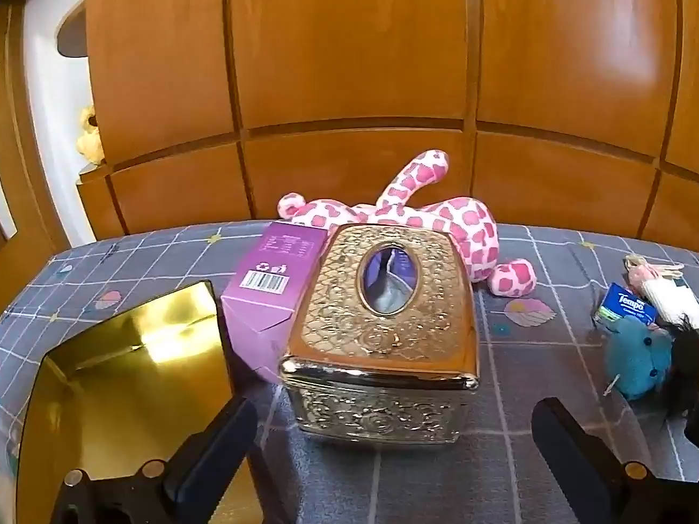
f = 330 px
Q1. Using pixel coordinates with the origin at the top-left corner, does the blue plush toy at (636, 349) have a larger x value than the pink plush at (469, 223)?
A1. Yes

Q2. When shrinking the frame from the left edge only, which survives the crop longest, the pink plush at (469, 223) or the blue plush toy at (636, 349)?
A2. The blue plush toy

